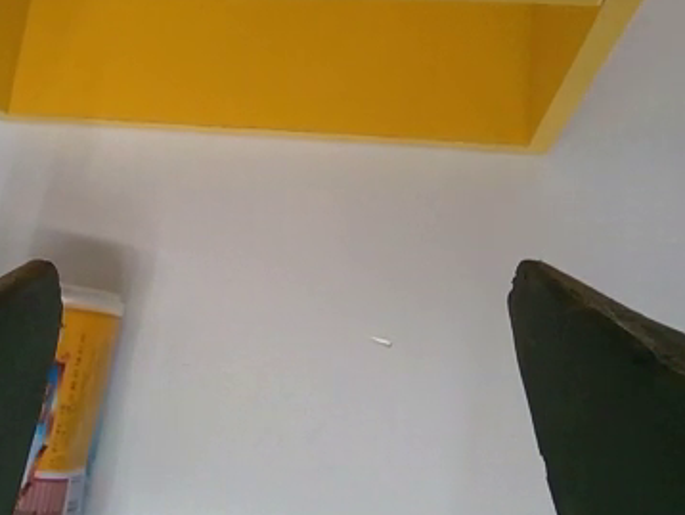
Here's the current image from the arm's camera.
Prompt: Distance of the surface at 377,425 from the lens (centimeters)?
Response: 42.3

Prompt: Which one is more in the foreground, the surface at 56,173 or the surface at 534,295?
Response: surface at 534,295

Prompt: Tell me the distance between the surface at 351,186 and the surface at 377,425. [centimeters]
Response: 13.7

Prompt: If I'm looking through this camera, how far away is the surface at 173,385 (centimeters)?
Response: 43.5

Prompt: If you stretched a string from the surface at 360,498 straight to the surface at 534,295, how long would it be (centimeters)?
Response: 30.7

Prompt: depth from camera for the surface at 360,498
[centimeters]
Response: 41.8

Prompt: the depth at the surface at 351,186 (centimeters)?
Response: 44.6

